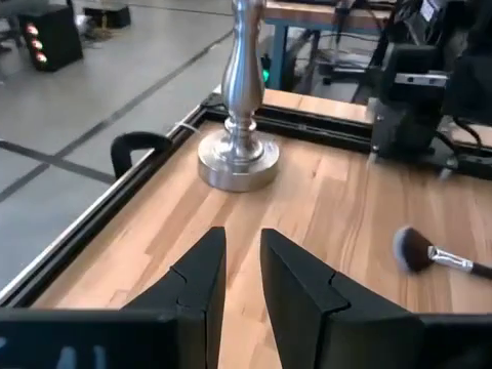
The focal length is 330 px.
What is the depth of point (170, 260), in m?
0.40
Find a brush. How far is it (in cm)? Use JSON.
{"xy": [417, 254], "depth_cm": 38.3}
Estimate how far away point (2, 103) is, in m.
2.64
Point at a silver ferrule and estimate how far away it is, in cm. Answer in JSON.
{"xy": [440, 256], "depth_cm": 38.4}
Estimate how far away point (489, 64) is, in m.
0.30
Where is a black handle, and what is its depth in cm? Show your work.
Position in the image: (132, 141)
Endpoints: (112, 160), (157, 134)
Size in pixels = √((157 - 112)² + (160 - 134)²) = 52 px
Physical size ≈ 8.6 cm
Depth = focal length · physical size / size in pixels = 330 · 8.6 / 52 = 54.6 cm
